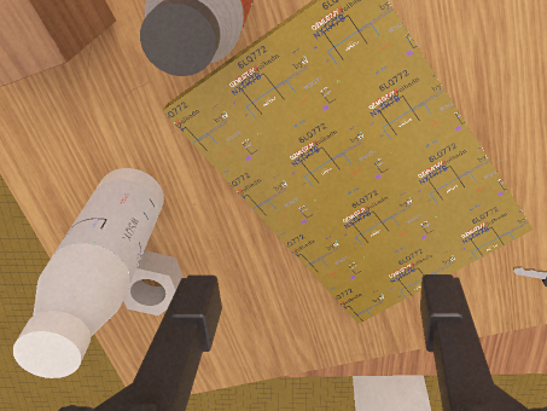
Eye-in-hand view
Move the end effector until it points at the block — how far in each direction, sideways and vertical? -> 0.136m left, 0.051m up
Which lies nearer to the arm's fingertips, the nut at column 147, row 293 or the bottle at column 89, row 273? -> The bottle
Which of the book and the bottle at column 197, row 11 sits nearer to my fingertips? -> The bottle
Horizontal alignment with the point at column 104, row 131 requires moving which way, left or right? -> Left
